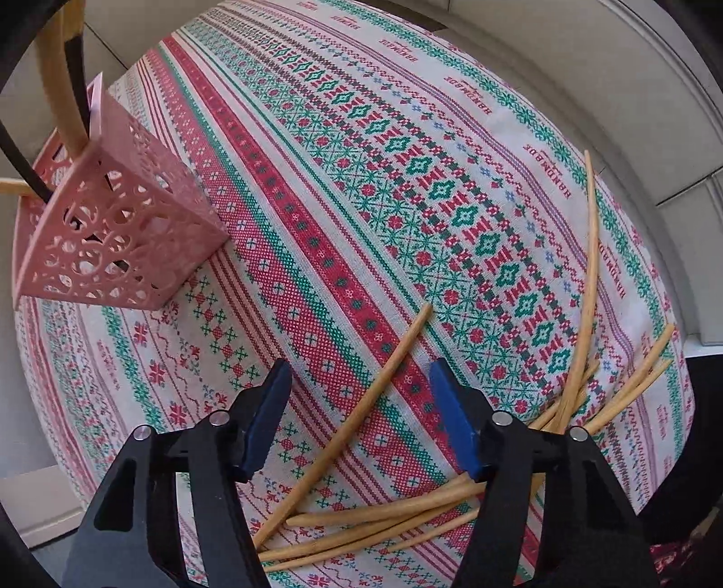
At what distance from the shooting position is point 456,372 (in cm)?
10.8

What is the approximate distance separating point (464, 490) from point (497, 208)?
128 millimetres

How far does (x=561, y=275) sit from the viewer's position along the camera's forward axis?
10.8cm

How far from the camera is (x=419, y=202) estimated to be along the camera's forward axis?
0.118m

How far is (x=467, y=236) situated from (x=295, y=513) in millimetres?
154

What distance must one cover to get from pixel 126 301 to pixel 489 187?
0.563 ft

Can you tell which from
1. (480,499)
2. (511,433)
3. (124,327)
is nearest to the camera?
(511,433)

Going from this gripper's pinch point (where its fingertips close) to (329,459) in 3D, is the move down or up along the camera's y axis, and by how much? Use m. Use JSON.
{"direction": "down", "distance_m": 0.035}

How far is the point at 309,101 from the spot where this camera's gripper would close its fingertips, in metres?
0.151

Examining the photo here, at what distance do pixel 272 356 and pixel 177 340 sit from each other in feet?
0.182

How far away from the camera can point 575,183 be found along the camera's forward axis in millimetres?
112

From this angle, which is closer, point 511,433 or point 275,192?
point 511,433

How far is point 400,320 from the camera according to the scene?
0.367 feet

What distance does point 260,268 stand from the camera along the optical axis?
119 mm

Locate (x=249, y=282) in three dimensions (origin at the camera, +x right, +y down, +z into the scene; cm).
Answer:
(-5.1, -0.6, 11.9)

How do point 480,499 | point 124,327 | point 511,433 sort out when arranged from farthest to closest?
1. point 124,327
2. point 480,499
3. point 511,433

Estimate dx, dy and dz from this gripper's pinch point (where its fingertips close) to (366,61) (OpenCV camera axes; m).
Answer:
(0.003, -0.187, 0.003)

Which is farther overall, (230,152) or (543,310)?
(230,152)

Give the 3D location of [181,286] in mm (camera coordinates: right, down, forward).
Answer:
(-90, -5, 119)

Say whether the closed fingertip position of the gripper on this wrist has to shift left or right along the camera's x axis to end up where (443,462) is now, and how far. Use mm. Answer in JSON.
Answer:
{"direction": "right", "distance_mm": 36}

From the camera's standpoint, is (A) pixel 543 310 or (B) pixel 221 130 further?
(B) pixel 221 130

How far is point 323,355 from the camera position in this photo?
0.112 meters

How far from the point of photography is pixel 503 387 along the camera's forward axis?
10.5 cm

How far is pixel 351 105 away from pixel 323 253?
0.089 meters

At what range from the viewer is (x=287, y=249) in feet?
0.392

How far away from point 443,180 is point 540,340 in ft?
0.283

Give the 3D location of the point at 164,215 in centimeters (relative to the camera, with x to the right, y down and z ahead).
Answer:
(-6.6, -2.7, 7.3)
